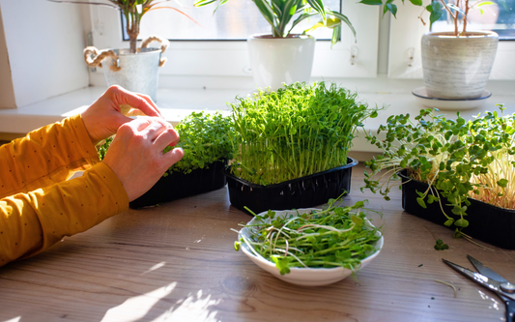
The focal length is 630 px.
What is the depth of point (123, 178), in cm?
81.1
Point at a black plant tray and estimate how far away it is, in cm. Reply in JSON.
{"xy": [291, 190], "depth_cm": 87.6}
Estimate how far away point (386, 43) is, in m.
1.300
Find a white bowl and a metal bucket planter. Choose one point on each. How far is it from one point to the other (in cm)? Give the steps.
White bowl: pixel (305, 272), depth ≈ 69.8 cm
Metal bucket planter: pixel (130, 66), depth ≈ 121.9 cm
Difference in the image plane ≈ 42.7 cm
Depth difference = 121.9 − 69.8 = 52.1 cm
Total distance = √(difference in the image plane² + depth difference²) = √(42.7² + 52.1²) = 67.4 cm
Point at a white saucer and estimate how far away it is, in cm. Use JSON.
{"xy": [449, 102], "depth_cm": 112.0}
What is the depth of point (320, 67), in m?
1.347
